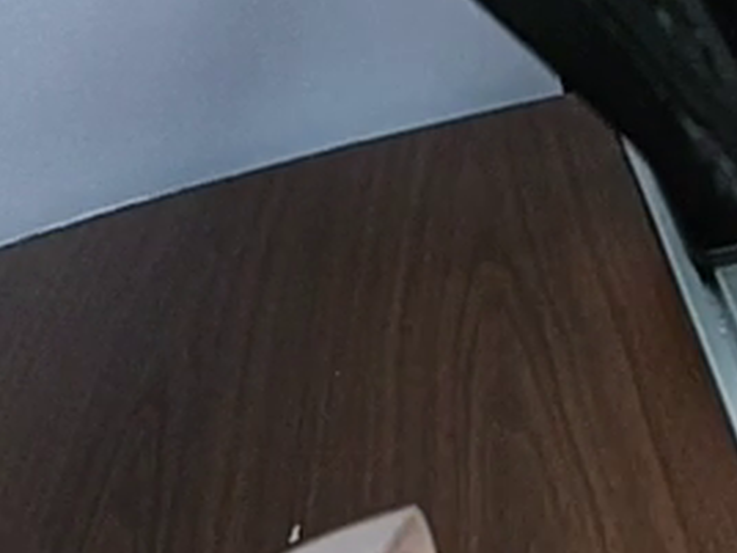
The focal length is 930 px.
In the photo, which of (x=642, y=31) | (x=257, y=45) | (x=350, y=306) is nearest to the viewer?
(x=642, y=31)

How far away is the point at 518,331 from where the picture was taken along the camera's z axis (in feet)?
1.43

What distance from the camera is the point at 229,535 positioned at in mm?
386

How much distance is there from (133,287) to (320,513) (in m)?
0.27

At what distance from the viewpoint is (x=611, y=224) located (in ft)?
1.60

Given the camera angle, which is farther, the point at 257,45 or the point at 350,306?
the point at 257,45

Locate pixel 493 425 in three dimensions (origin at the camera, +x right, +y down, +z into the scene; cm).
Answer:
(5.3, 6.3, 38.9)

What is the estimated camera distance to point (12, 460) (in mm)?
481

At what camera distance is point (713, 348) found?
0.38 m

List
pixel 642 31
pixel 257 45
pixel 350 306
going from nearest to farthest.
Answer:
pixel 642 31 → pixel 350 306 → pixel 257 45

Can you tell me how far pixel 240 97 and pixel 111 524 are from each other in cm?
40.0

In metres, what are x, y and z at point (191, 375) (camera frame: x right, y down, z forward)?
(-0.096, 0.052, 0.492)

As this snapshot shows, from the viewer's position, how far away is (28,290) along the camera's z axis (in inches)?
25.58

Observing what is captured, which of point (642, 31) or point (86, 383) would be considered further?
point (86, 383)

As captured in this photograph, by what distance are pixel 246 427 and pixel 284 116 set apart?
350 millimetres

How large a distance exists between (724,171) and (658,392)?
1.068ft

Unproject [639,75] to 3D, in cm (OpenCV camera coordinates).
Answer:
(2.0, -1.6, 6.7)

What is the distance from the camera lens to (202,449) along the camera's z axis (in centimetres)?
43.9

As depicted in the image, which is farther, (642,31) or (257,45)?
(257,45)

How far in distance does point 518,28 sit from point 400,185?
53.2cm

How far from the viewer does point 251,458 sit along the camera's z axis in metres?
0.42

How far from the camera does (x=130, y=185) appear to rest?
2.532 ft

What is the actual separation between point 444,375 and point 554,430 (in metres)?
0.07
